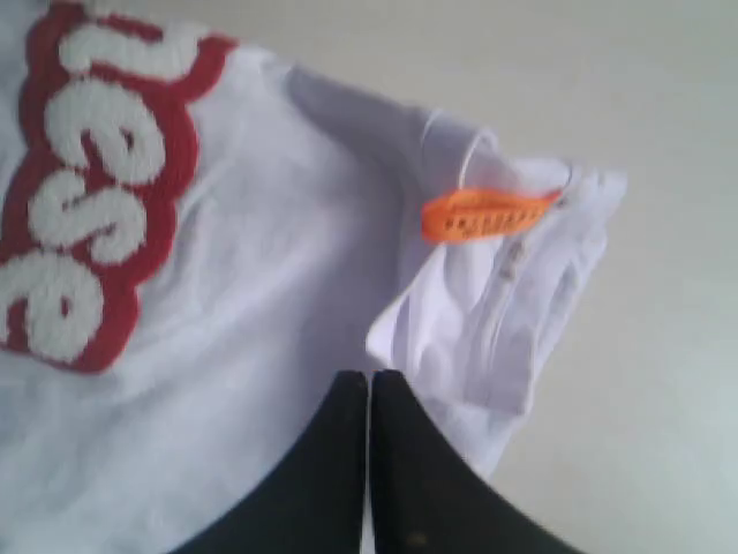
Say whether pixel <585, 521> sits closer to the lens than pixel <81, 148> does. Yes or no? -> no
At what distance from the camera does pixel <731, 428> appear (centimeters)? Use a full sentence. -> From the lens, pixel <731, 428> is about 26.6 cm away.
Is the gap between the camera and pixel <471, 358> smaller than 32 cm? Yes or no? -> yes
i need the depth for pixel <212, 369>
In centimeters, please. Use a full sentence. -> Along the camera's viewing axis, pixel <212, 369> is 22.4 cm out.
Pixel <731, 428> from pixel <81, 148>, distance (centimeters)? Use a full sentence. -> Pixel <731, 428> and pixel <81, 148> sit about 30.2 cm from each other.
